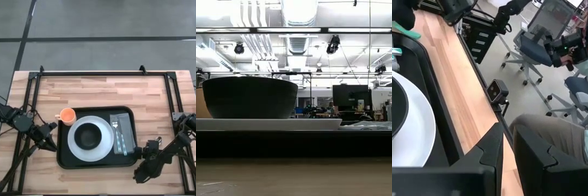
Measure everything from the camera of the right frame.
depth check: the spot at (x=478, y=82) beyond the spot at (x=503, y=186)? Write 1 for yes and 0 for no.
1
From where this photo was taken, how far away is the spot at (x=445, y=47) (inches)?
The camera is 21.3 in from the spot at (x=445, y=47).
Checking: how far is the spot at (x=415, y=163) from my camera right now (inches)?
I'd estimate 10.0 in.
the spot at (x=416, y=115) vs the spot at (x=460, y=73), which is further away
Probably the spot at (x=460, y=73).
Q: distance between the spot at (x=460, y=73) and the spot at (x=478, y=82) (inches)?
approx 2.2 in
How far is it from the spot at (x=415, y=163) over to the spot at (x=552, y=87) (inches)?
I get 119.7 in.
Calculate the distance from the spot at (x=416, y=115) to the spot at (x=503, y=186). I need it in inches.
Straight line: 8.0 in.
